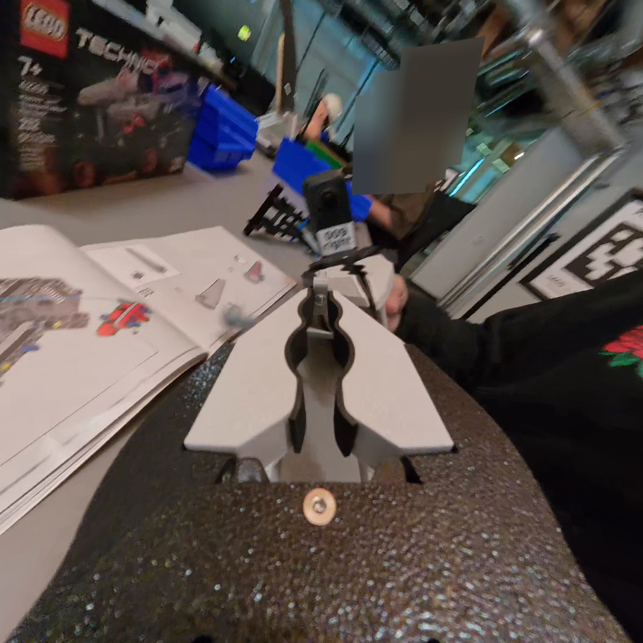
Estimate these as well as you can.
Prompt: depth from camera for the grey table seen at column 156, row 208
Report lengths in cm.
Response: Estimated at 30.7 cm.

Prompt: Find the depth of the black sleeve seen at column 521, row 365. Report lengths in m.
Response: The black sleeve seen at column 521, row 365 sits about 0.340 m away.

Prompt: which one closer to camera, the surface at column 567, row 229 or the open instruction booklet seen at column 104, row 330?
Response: The open instruction booklet seen at column 104, row 330 is nearer.

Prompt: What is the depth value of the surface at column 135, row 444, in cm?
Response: Estimated at 6.4 cm.

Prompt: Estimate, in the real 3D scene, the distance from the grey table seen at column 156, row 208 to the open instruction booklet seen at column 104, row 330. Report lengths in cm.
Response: Roughly 21.9 cm in a straight line.

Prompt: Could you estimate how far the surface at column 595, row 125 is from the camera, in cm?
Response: About 272.0 cm from the camera.

